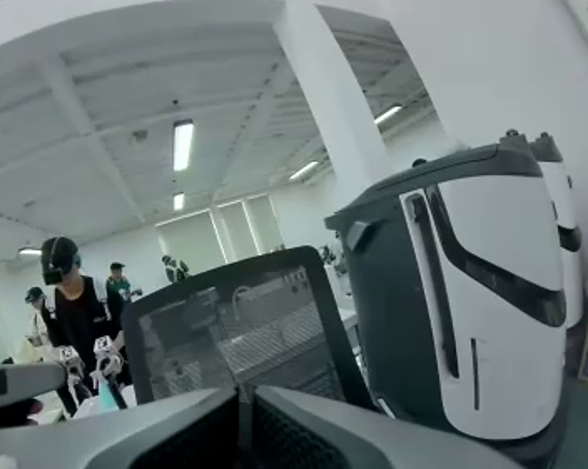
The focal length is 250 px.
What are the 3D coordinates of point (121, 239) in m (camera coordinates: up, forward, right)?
(-0.026, 4.368, -3.447)

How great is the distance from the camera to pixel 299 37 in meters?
1.43

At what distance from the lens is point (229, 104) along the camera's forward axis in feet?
8.86

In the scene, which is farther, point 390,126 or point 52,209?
point 390,126

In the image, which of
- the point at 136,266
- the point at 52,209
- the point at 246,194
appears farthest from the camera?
the point at 246,194

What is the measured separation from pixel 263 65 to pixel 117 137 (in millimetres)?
1763

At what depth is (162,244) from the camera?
4.63 meters

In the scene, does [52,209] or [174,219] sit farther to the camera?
[174,219]

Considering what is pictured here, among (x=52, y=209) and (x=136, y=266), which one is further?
(x=136, y=266)

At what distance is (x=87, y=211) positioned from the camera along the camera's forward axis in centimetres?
364.1

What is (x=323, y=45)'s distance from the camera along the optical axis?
140.8cm

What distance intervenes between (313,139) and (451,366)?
16.084 feet

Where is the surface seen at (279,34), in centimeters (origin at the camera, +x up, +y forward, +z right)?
(138.1, 154.3, -5.0)

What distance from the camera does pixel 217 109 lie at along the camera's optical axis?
8.794 feet

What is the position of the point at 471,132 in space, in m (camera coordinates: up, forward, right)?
(0.764, 1.697, 1.317)

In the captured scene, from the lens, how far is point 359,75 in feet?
10.41

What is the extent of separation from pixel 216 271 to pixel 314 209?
210.19 inches

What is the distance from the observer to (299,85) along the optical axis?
9.666 ft

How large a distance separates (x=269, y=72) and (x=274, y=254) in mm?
2669

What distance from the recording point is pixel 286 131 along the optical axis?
4.20m

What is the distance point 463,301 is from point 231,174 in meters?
4.81

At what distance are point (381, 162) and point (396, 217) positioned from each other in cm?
75.7

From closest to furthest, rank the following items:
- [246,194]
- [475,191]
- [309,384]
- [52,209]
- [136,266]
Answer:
[309,384]
[475,191]
[52,209]
[136,266]
[246,194]
